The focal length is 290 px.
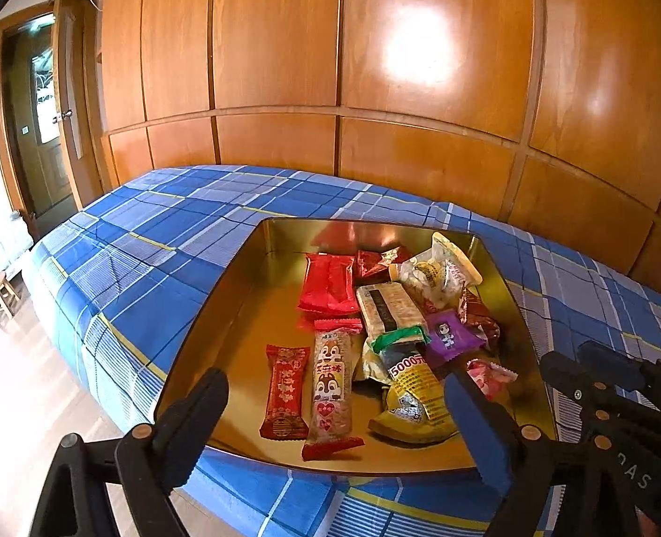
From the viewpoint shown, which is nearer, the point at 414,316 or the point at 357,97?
the point at 414,316

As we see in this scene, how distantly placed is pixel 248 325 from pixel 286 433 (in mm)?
125

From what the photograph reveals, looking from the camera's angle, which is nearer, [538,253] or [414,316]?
[414,316]

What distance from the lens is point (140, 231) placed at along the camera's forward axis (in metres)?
0.44

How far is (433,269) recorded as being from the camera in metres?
0.29

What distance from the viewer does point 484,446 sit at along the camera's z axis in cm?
6.5

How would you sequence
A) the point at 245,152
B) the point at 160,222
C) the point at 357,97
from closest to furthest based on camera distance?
the point at 160,222 → the point at 357,97 → the point at 245,152

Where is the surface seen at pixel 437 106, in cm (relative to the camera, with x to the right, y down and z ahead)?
(20.3, -31.6, 46.5)

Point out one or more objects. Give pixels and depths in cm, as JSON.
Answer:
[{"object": "bed", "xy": [117, 262], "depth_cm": 36.7}, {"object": "red bar", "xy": [285, 398], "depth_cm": 19.2}, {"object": "chipmunk-print bar", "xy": [332, 394], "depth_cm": 18.9}, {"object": "gold tin tray", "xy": [239, 309], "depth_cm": 29.3}, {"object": "wooden wall panels", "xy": [385, 79], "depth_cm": 47.8}]

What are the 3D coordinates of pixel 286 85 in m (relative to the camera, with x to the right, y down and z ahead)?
(-0.102, -0.422, 0.563)

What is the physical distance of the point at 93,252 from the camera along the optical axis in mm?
393

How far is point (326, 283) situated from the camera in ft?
0.97

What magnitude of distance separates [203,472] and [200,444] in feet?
0.46

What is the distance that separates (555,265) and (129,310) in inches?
25.12

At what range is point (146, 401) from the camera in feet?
0.66

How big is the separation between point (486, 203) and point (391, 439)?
1.670ft

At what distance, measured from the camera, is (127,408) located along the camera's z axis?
0.21m

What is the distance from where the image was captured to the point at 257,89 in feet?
1.94
